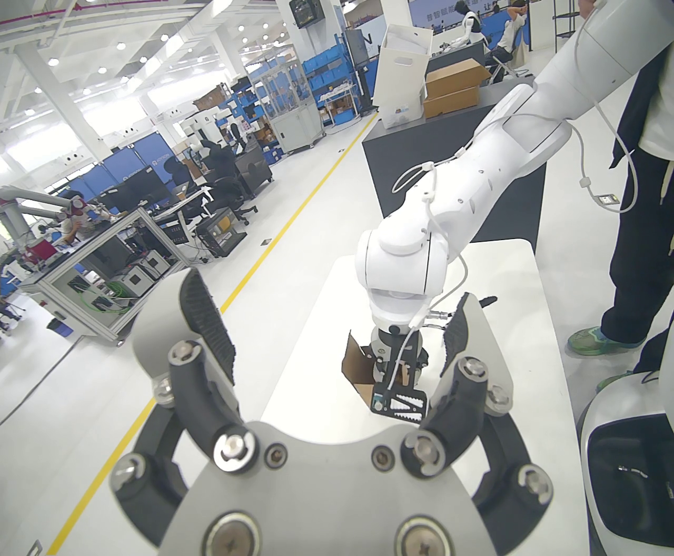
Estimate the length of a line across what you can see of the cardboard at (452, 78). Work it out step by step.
Real size ≈ 22.1 cm
Edges: (426, 87), (485, 68)
Size in pixels = √((485 − 426)² + (87 − 68)²) = 62 px
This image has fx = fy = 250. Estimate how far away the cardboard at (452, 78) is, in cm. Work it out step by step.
Distance from the camera = focal length × real size ÷ size in pixels = 250 × 22.1 ÷ 62 = 89.1 cm
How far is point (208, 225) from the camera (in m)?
2.87
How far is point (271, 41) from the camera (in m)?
6.66
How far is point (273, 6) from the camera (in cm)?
626.0
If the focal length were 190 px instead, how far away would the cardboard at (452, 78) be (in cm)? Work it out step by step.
Distance from the camera = focal length × real size ÷ size in pixels = 190 × 22.1 ÷ 62 = 67.7 cm
